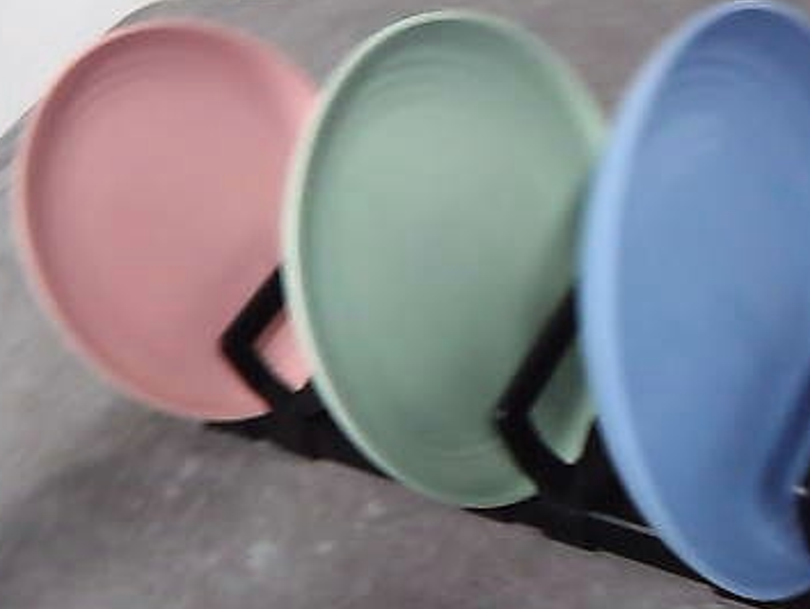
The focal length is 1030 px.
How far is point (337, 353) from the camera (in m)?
0.38
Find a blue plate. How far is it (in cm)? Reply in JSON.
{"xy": [749, 241], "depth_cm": 37.7}
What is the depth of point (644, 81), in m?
0.30
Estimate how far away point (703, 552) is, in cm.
33.4
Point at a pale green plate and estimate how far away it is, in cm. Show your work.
Location: (447, 149)
Endpoints: (386, 470), (472, 15)
Apparent size = sqrt((472 - 386)**2 + (470 - 15)**2) = 463 px
True size ~ 18.5 cm
Depth = focal length * true size / apparent size = 1030 * 18.5 / 463 = 41.2 cm
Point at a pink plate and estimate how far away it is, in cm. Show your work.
Location: (159, 145)
Endpoints: (124, 390), (184, 21)
Apparent size = sqrt((184 - 124)**2 + (390 - 21)**2) = 374 px
True size ~ 18.6 cm
Depth = focal length * true size / apparent size = 1030 * 18.6 / 374 = 51.2 cm
